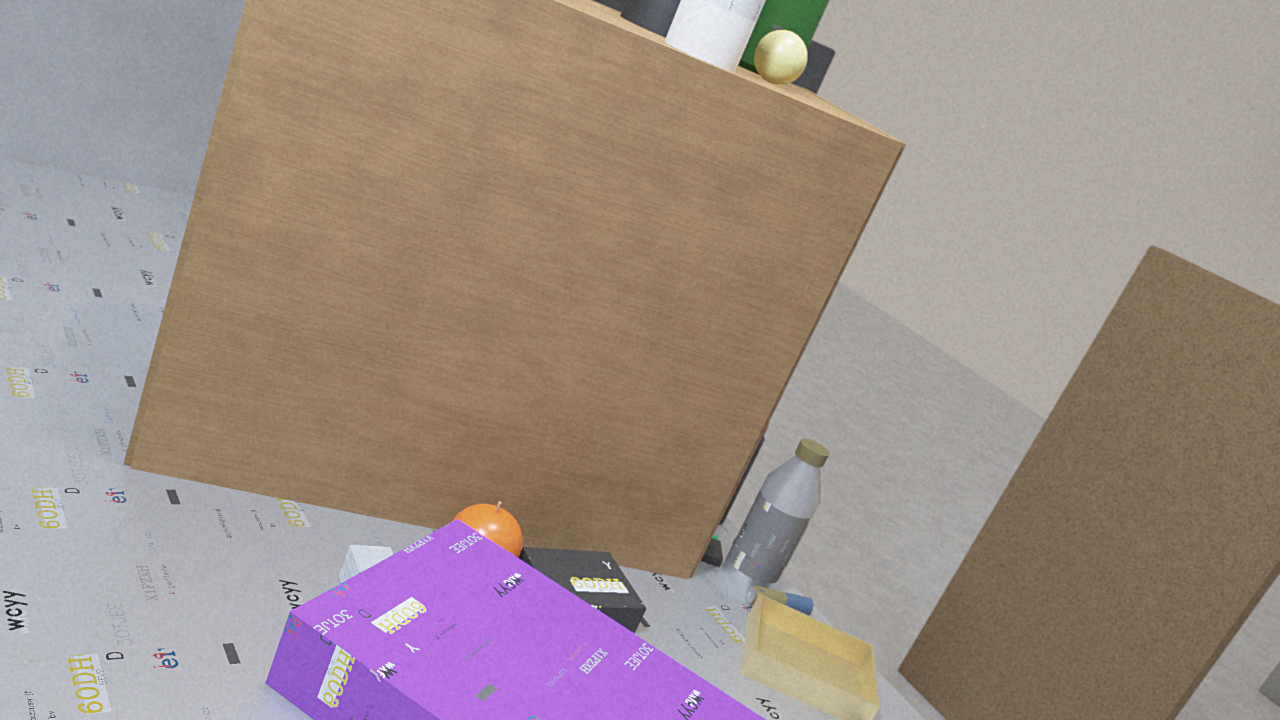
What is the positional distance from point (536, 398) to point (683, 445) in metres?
0.143

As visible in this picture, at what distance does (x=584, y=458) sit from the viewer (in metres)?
0.909

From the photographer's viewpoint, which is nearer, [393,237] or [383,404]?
[393,237]

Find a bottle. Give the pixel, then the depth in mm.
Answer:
(777, 519), 993 mm

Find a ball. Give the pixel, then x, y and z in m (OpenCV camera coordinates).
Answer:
[780, 57], at (0.115, -0.247, 0.859)

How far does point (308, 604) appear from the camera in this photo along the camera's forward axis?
0.661 meters

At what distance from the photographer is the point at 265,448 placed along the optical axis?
0.833 metres

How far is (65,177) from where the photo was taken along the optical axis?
1.274 metres

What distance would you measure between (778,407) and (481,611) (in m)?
3.266

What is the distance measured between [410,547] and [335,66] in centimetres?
34.1

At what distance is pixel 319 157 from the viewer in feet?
2.448

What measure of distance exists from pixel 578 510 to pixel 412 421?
17.3cm

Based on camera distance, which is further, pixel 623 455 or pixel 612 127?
pixel 623 455

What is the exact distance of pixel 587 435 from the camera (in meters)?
0.900

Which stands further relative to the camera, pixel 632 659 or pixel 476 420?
pixel 476 420

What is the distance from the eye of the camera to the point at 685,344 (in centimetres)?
88.4

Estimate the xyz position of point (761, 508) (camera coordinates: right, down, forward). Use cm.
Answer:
(11.6, 14.1, 100.3)

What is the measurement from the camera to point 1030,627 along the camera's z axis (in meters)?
2.277

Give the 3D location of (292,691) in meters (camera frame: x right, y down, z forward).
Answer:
(-0.218, 0.208, 0.660)
